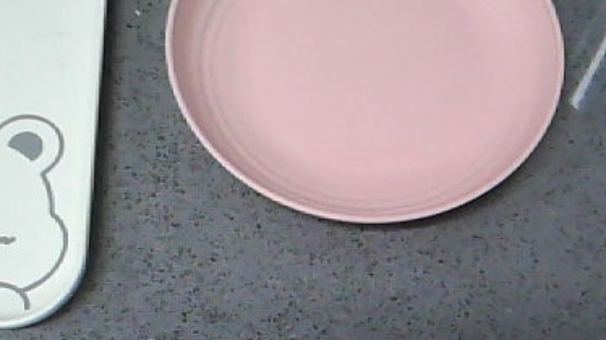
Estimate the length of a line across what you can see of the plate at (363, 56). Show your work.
Physical size ~ 19.6 cm
Edges: (166, 56), (564, 56)
Size in pixels = 564 - 166 = 398 px
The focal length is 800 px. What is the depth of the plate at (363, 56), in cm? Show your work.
Depth = focal length * physical size / size in pixels = 800 * 19.6 / 398 = 39.4 cm
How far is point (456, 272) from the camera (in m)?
0.387
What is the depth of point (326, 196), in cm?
38.2
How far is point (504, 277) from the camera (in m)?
0.387
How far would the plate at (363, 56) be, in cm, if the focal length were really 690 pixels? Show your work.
Depth = focal length * physical size / size in pixels = 690 * 19.6 / 398 = 34.0 cm
